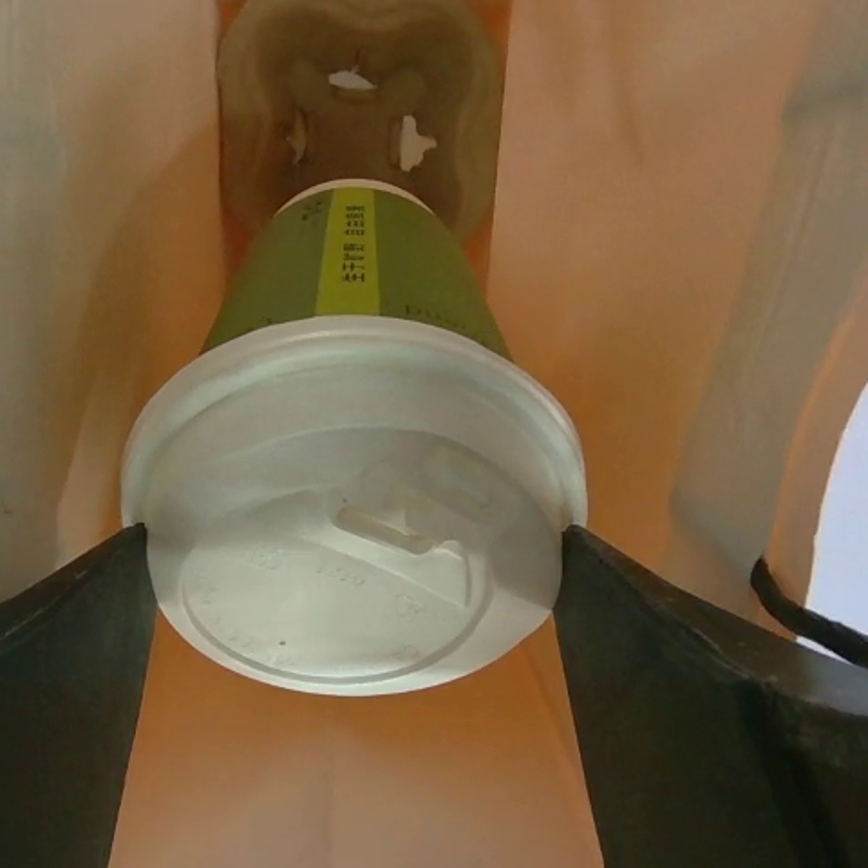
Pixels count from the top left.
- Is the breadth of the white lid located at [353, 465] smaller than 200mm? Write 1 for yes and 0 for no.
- 1
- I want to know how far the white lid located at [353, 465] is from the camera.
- 127mm, roughly.
